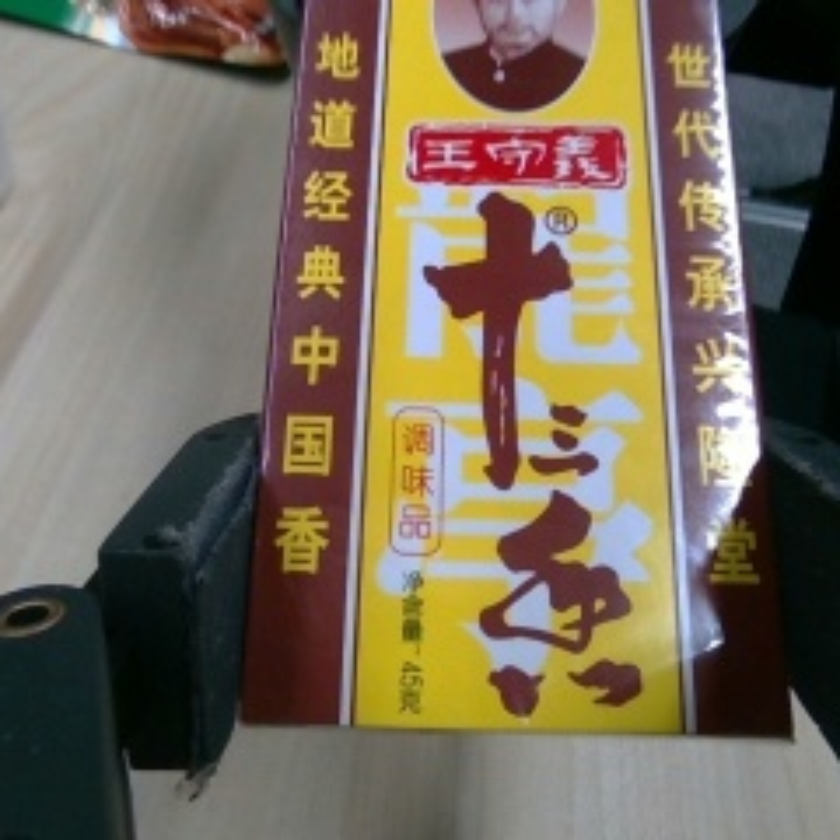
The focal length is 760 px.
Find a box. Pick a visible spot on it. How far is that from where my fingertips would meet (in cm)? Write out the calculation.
Where the fingertips would meet: pixel (498, 470), depth ≈ 11.4 cm
Box: pixel (512, 561), depth ≈ 7.6 cm
Forward = object depth - fingertip depth = 7.6 - 11.4 = -3.8 cm
Right of the fingertips ≈ -0.2 cm
Down from the fingertips ≈ 0.7 cm
Total distance = √(forward² + right² + down²) = √((-3.8)² + (-0.2)² + 0.7²) = 3.9 cm
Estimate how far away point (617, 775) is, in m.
0.16
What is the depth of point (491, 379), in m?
0.08
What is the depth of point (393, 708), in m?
0.07
